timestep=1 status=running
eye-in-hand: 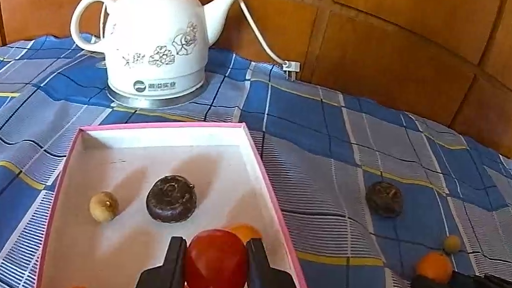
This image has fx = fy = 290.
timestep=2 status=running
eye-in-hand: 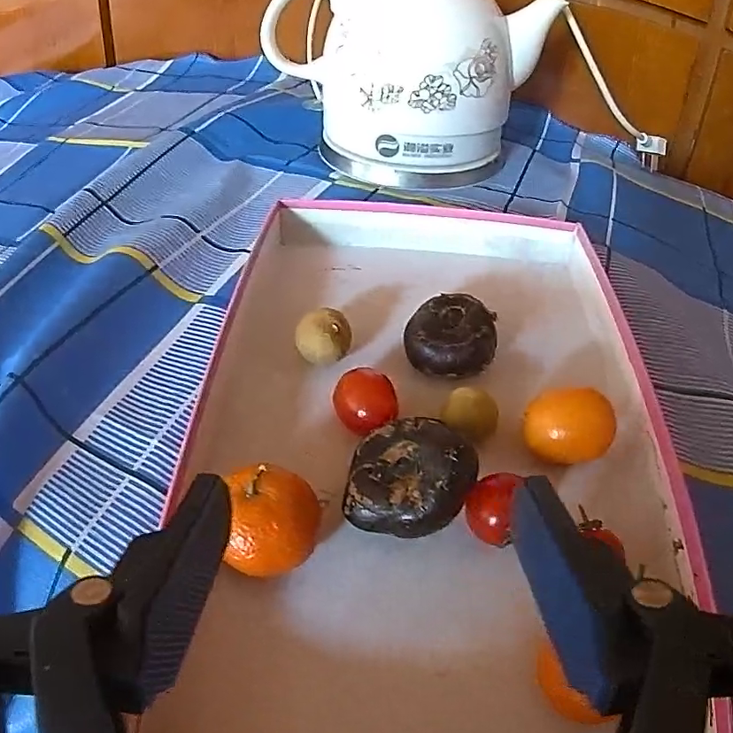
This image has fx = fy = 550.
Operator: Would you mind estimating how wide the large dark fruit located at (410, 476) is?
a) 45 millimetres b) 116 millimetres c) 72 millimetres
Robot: a
